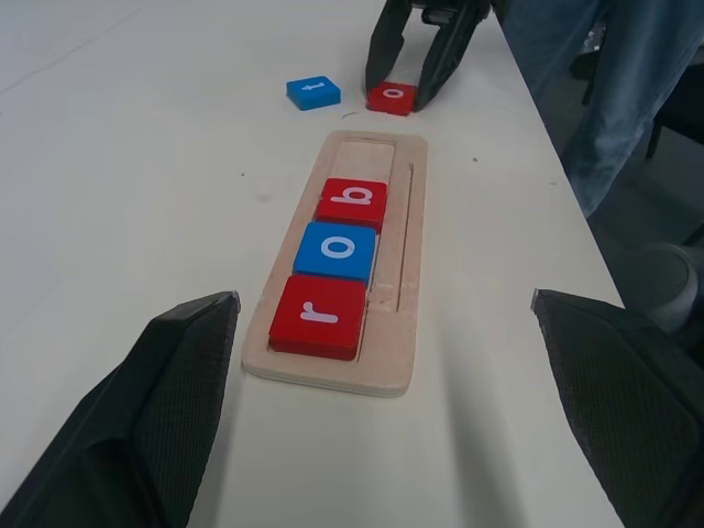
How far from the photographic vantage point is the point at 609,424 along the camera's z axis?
75 mm

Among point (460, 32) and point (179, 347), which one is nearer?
point (179, 347)

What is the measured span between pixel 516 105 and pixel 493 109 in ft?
0.070

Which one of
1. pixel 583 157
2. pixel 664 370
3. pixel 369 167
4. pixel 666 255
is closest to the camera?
pixel 664 370

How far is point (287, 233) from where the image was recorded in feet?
0.664

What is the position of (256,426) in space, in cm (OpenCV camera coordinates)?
(-3.1, 5.2, 14.2)

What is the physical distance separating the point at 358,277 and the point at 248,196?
0.092m

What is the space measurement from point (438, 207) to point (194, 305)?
16.3 cm

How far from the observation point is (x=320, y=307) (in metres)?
0.161

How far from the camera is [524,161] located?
0.854 feet

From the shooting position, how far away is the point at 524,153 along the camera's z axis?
266 millimetres

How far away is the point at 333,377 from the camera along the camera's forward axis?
0.486ft

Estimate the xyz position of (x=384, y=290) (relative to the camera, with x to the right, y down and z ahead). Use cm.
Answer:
(1.3, 1.0, 17.6)

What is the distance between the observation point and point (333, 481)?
0.131 metres

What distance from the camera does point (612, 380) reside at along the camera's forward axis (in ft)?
0.244

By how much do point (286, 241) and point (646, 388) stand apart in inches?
6.13

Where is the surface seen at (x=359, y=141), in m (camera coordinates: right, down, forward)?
(0.004, -0.077, 0.266)

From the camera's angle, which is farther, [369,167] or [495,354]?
[369,167]

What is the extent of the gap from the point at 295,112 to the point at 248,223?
0.121 meters

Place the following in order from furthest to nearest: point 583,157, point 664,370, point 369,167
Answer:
point 583,157, point 369,167, point 664,370

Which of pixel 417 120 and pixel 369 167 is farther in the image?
pixel 417 120

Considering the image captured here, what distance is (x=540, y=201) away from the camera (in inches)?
9.14

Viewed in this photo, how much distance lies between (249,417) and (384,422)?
4.5cm
